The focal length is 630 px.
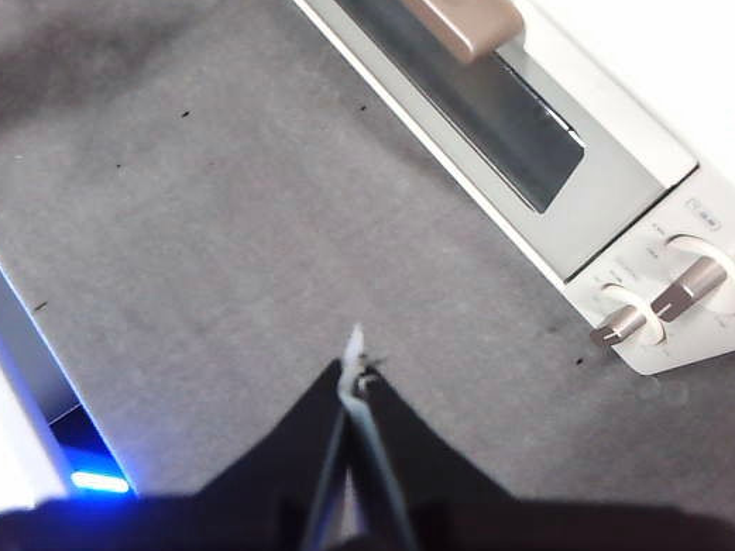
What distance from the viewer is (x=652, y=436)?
1.241 feet

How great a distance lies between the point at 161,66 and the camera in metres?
0.439

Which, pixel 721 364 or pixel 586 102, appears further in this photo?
pixel 721 364

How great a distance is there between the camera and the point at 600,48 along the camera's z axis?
211mm

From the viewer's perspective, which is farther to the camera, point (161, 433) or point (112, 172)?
point (112, 172)

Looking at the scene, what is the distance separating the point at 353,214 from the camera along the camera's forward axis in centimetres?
41.2

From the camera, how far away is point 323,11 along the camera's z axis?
39.5cm

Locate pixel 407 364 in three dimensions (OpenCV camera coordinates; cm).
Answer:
(2.4, 5.4, 38.8)

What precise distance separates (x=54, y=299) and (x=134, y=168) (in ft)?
0.323

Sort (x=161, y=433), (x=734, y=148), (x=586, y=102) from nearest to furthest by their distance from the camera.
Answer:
(x=734, y=148) → (x=586, y=102) → (x=161, y=433)

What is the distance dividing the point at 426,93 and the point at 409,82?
0.018m

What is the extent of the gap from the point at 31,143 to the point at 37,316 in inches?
4.76

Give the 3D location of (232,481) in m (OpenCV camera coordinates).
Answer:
(-0.018, 0.027, 0.083)

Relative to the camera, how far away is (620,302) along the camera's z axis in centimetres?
31.0

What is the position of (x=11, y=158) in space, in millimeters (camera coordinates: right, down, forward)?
(-238, -79, 421)

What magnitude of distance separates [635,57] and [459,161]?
0.168 m

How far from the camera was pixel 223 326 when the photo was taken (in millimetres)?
393

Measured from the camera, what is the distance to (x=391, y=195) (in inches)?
16.37

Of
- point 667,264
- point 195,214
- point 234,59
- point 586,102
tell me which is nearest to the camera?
point 586,102

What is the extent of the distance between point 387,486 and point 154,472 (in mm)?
322

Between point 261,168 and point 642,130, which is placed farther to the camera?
point 261,168

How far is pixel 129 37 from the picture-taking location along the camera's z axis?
0.445m

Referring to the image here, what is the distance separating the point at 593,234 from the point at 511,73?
88 mm
